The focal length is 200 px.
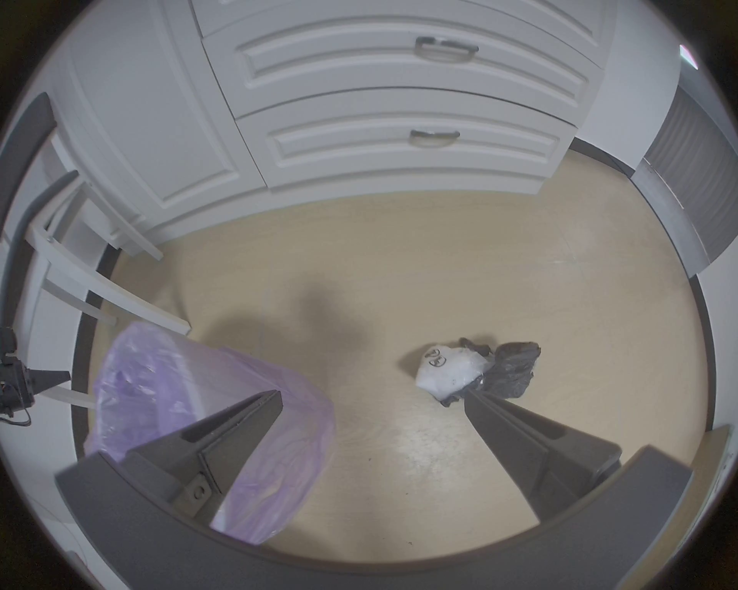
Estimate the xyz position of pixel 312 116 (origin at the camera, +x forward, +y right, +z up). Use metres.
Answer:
(0.293, -0.107, 0.340)

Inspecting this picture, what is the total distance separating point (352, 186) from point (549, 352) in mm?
588

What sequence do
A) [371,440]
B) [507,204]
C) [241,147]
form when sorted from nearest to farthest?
1. [371,440]
2. [241,147]
3. [507,204]

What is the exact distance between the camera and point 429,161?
1.323 feet

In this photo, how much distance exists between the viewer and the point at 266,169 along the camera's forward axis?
384 millimetres

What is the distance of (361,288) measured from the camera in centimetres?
39.2

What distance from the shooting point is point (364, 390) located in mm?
315

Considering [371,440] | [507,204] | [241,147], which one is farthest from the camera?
[507,204]

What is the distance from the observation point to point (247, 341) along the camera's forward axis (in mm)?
360

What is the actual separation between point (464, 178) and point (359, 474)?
688 millimetres

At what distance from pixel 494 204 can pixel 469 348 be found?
42.8cm

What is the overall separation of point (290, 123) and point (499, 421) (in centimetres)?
49.4

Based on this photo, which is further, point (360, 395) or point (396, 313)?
point (396, 313)

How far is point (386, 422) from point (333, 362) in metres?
0.135

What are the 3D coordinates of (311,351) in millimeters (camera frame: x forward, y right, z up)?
(348, -103, -101)

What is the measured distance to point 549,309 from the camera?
343 mm

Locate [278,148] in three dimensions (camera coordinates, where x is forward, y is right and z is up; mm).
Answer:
(342, -191, 312)

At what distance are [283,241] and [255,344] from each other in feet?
0.829

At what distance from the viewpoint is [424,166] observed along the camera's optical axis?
0.415 m

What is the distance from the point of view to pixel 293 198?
19.13 inches

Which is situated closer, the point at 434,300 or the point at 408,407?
the point at 408,407

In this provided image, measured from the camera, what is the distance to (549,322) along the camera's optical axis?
13.06 inches
